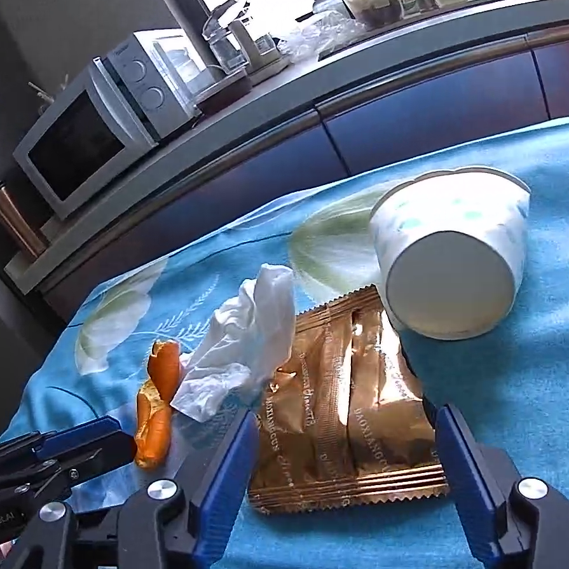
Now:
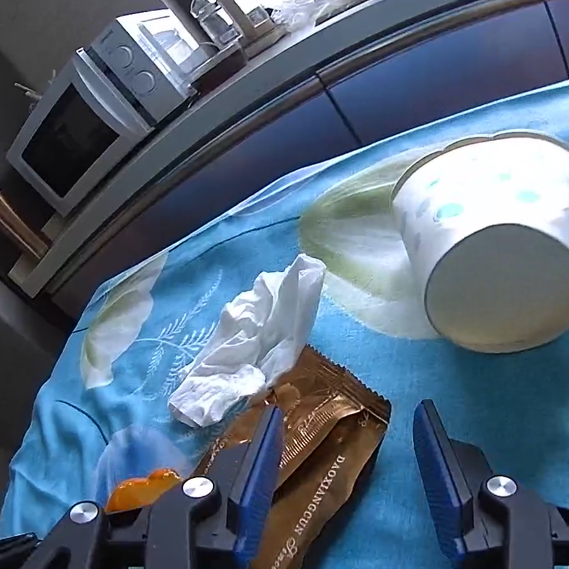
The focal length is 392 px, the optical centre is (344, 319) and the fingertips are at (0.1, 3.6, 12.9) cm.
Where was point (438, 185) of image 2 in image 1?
[405, 206]
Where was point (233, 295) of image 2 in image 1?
[224, 298]
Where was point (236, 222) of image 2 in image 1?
[234, 234]
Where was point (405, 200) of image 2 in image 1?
[379, 218]
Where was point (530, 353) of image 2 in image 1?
[472, 340]
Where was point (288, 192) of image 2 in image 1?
[282, 211]
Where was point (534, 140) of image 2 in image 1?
[489, 174]
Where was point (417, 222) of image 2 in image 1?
[385, 233]
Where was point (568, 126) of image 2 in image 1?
[525, 164]
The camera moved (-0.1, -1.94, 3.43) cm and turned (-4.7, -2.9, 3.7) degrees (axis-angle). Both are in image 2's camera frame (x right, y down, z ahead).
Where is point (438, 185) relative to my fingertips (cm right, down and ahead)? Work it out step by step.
Match in image 1: (405, 206)
Lens distortion: too large to triangulate
Estimated depth ≈ 12.7 cm
Right of the camera ≈ 3.3 cm
Down from the camera ≈ -4.6 cm
Offset = (right, down, depth) − fingertips = (3.3, -4.6, 12.7) − (0.1, 3.6, 12.9) = (3.2, -8.2, -0.2) cm
Between the fingers? no
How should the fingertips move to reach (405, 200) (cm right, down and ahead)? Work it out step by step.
Match in image 1: (379, 218)
Lens distortion: too large to triangulate
Estimated depth ≈ 14.8 cm
Right of the camera ≈ 2.4 cm
Down from the camera ≈ -4.7 cm
Offset = (right, down, depth) − fingertips = (2.4, -4.7, 14.8) − (0.1, 3.6, 12.9) = (2.3, -8.3, 1.9) cm
Between the fingers? no
